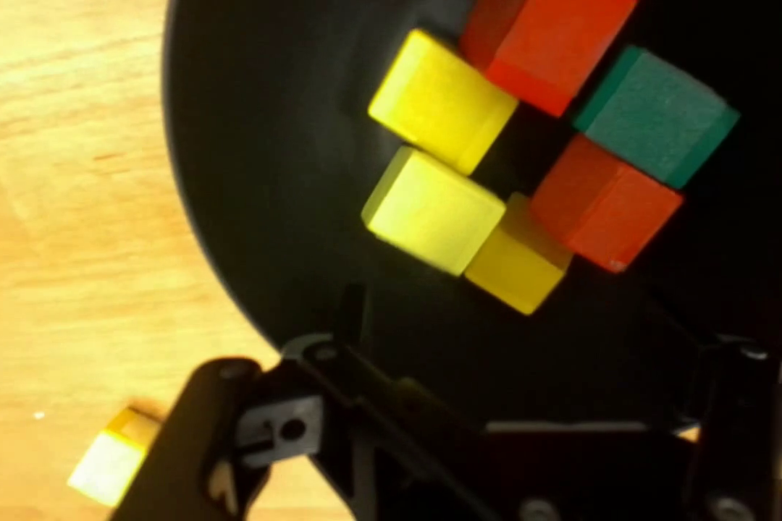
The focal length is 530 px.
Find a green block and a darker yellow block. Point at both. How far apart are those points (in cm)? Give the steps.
Green block: at (658, 116), depth ≈ 14.8 cm
Darker yellow block: at (519, 263), depth ≈ 17.3 cm
Offset in the image plane ≈ 5.3 cm
Depth offset = 17.3 - 14.8 = 2.5 cm
Distance = √(offset in the image plane² + depth offset²) = √(5.3² + 2.5²) = 5.9 cm
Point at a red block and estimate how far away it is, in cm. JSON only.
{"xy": [553, 43], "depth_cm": 13.6}
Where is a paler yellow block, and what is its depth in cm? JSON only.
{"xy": [434, 210], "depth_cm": 16.6}
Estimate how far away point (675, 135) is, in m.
0.149
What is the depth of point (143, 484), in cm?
8.0
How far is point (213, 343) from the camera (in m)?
0.235
